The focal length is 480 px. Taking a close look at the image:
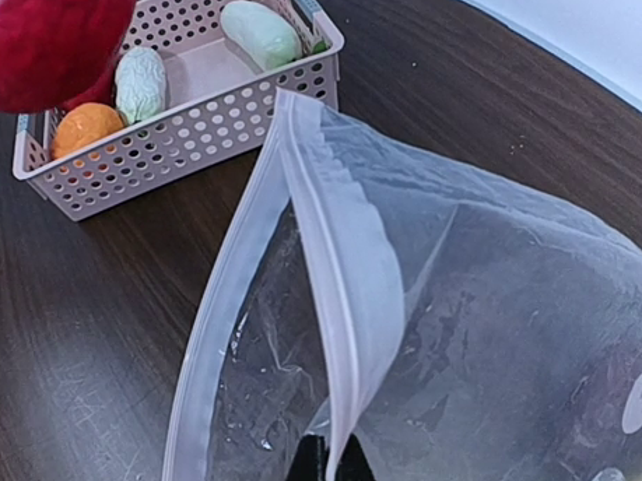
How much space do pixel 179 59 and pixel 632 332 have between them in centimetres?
52.1

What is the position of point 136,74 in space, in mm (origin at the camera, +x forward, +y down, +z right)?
(420, -159, -182)

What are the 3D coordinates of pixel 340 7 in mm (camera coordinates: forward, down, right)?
(524, -280, 23)

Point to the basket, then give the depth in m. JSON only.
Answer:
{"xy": [176, 129], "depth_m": 0.360}

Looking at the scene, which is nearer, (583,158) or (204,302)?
(204,302)

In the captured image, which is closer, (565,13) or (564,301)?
(564,301)

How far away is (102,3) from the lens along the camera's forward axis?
0.380ft

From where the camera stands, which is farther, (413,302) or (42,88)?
(413,302)

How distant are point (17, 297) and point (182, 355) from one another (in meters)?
0.183

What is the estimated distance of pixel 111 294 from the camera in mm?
361

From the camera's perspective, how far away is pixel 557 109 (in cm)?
40.3

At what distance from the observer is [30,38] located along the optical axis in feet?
0.349

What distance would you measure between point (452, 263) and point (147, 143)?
0.840 feet

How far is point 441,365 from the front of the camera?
0.983 feet

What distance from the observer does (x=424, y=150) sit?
0.395 meters

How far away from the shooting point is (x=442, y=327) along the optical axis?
12.26 inches

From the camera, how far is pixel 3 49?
10.5 centimetres

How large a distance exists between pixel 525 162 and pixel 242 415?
0.985 feet
